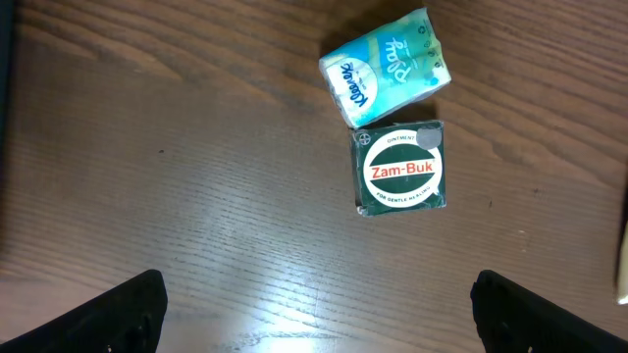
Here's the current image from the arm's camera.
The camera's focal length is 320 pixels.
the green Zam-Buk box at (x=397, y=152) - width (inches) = 2.5
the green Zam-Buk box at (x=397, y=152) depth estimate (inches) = 8.7
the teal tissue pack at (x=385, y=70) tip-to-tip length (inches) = 3.0
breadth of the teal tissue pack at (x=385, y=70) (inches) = 2.0
